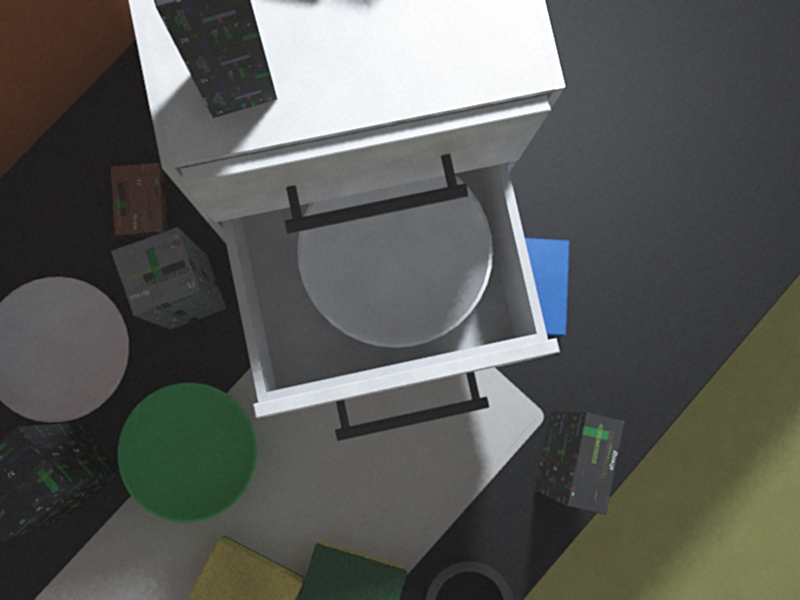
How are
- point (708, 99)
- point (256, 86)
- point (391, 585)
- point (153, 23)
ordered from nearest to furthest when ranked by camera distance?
point (256, 86) → point (153, 23) → point (391, 585) → point (708, 99)

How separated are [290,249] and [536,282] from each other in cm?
30.1

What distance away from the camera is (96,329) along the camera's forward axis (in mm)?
1132

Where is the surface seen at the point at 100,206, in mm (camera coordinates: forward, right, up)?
(1151, -348, 109)

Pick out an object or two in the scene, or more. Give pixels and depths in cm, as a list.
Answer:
- box [580, 459]: 96.0 cm

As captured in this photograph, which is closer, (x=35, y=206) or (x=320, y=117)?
(x=320, y=117)

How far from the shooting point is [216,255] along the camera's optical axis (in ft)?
3.774

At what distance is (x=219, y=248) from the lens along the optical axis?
115.1cm

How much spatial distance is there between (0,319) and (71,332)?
0.077m

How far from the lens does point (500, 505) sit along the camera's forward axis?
3.719 feet

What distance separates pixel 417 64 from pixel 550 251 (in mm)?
482

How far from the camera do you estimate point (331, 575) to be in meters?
1.088

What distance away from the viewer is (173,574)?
1110 mm

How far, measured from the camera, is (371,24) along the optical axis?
0.690 metres

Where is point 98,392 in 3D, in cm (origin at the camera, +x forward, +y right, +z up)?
(111.2, -33.9, -10.4)

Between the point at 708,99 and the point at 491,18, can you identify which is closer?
the point at 491,18

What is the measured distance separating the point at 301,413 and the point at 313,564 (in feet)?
0.552

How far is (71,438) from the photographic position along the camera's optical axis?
3.425 ft
